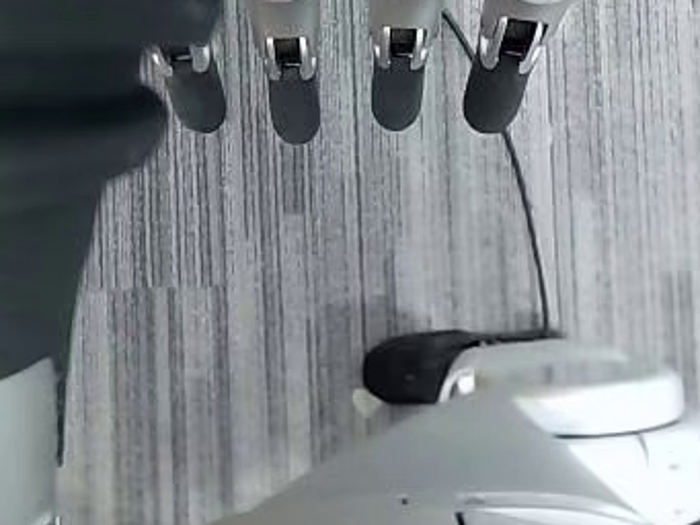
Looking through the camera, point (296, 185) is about 0.588 metres away.
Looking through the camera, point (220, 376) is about 0.574 metres away.
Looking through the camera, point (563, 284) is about 0.597 metres away.
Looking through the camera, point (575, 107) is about 0.612 metres away.
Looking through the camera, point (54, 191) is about 0.059 metres away.
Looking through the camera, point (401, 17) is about 0.150 metres away.
